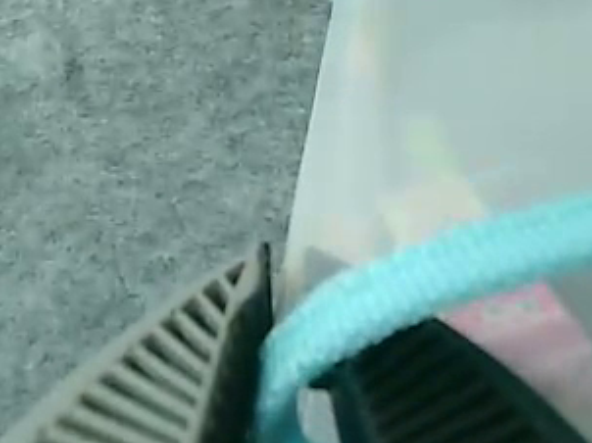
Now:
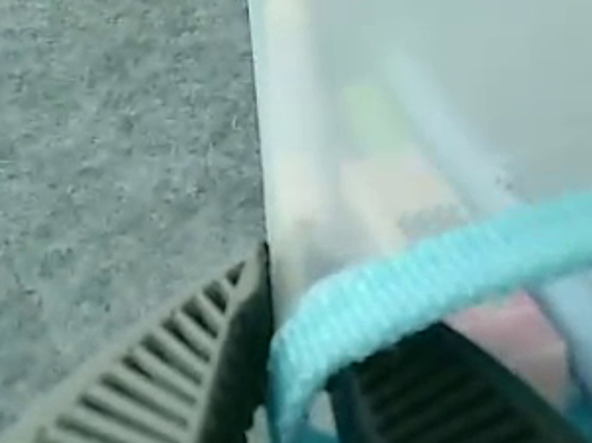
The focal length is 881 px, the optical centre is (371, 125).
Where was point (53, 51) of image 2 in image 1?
[165, 66]
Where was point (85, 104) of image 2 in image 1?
[192, 119]
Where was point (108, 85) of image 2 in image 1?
[216, 102]
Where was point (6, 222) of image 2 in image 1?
[114, 226]
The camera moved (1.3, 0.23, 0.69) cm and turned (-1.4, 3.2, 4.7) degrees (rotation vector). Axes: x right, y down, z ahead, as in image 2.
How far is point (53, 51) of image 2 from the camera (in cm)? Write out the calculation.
In image 1: (165, 66)
Lens distortion: small
Without the rotation = (165, 66) rotated by (1.4, -3.2, -4.7) degrees = (107, 63)
Disparity in x = 107 - 53 = 54 px
Pixels from centre = 107 - 371 = -264 px
Depth = (focal length * move right - pixels from centre * move ahead) / disparity = (881 * 1.3 - (-264) * 0.69) / 54 = (1145.3 - (-182.16)) / 54 = 1327.46 / 54 = 24.6 cm
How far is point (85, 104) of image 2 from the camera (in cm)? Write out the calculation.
In image 1: (192, 119)
Lens distortion: small
Without the rotation = (192, 119) rotated by (1.4, -3.2, -4.7) degrees = (139, 114)
Disparity in x = 139 - 85 = 54 px
Pixels from centre = 139 - 371 = -232 px
Depth = (focal length * move right - pixels from centre * move ahead) / disparity = (881 * 1.3 - (-232) * 0.69) / 54 = (1145.3 - (-160.08)) / 54 = 1305.38 / 54 = 24.2 cm
